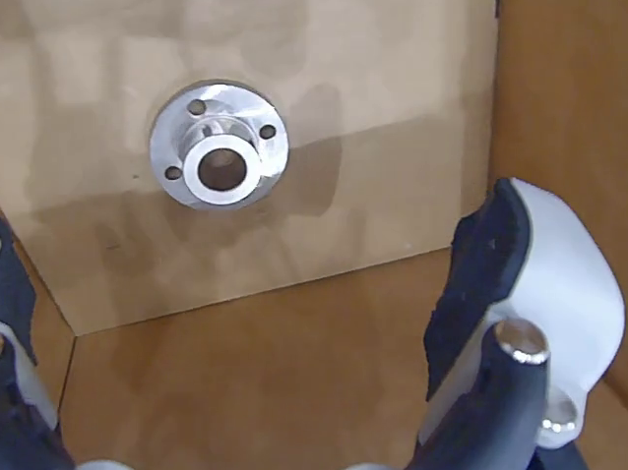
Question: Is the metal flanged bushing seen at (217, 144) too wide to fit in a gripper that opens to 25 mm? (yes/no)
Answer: yes

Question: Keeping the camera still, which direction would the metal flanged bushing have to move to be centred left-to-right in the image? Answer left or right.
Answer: right

